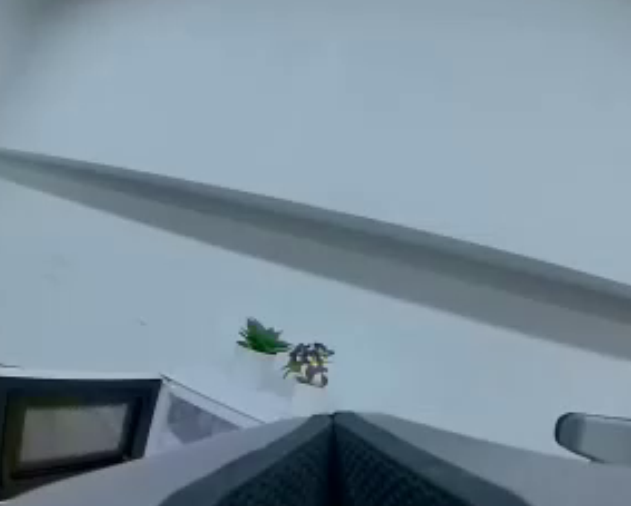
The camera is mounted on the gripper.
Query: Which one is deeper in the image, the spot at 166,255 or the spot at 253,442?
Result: spot at 166,255
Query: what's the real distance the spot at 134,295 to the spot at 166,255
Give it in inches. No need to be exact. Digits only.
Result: 8
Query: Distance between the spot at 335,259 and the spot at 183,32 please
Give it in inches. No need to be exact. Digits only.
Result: 47
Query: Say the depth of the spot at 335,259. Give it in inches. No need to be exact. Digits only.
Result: 38
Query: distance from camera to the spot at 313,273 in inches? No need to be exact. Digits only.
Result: 39
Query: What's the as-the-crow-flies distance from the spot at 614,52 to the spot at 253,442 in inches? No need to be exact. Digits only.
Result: 50
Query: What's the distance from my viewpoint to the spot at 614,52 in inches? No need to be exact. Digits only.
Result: 28
